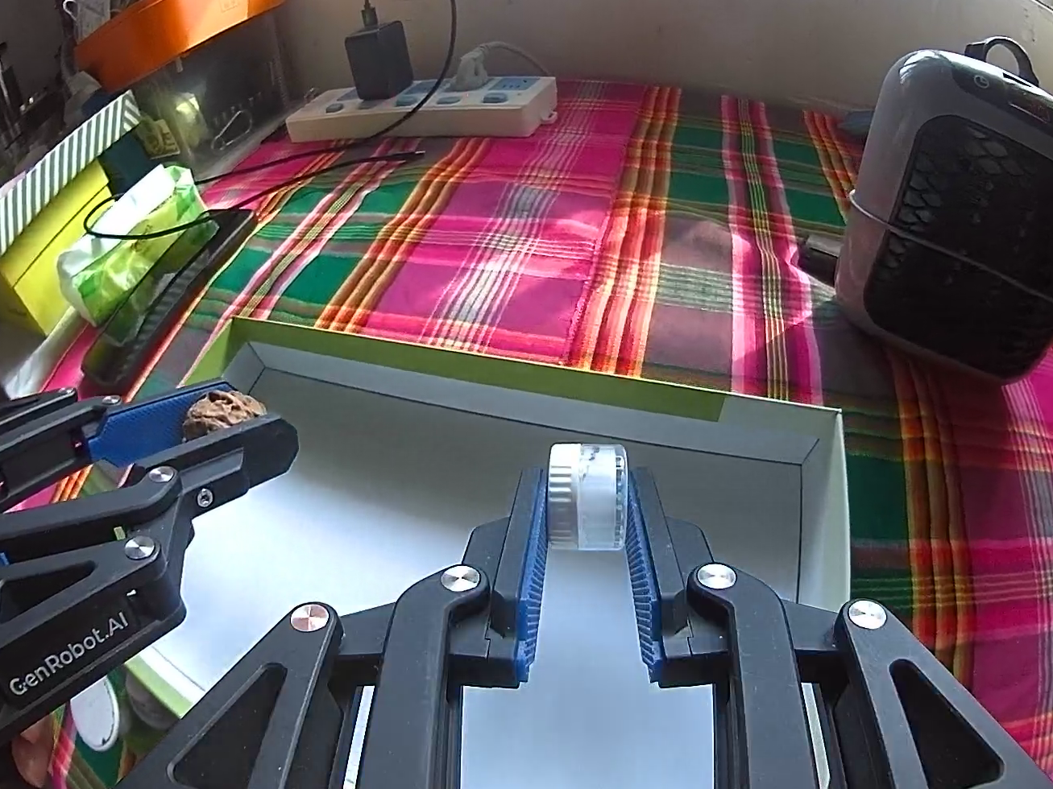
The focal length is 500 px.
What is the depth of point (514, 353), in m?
0.21
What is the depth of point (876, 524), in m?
0.15
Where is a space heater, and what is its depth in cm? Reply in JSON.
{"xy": [980, 212], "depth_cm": 13.2}
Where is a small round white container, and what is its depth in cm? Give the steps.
Pixel: (589, 497)
Endpoints: (547, 496), (627, 499)
Size in the image = √((627 − 547)² + (499 − 496)²) = 80 px
True size ≈ 1.7 cm
Depth = focal length × true size ÷ size in the image = 500 × 1.7 ÷ 80 = 10.6 cm
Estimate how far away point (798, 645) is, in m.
0.06
